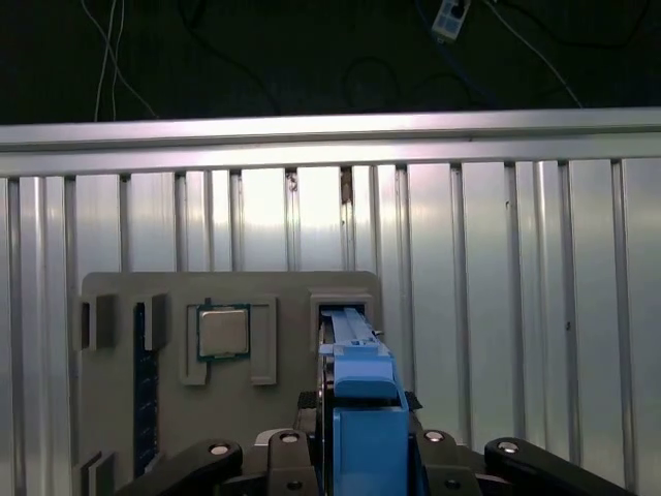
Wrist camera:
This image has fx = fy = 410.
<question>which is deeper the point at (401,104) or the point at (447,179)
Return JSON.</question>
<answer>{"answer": "point at (401,104)"}</answer>
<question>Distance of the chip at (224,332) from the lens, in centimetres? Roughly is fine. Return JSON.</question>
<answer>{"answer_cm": 28}</answer>
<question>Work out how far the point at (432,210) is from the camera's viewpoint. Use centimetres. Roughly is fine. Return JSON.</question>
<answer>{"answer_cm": 30}</answer>
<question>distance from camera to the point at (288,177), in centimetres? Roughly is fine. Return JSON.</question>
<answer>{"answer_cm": 30}</answer>
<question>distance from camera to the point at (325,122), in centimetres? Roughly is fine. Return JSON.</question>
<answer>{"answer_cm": 30}</answer>
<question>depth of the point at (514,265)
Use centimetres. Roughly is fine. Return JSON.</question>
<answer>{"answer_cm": 30}</answer>
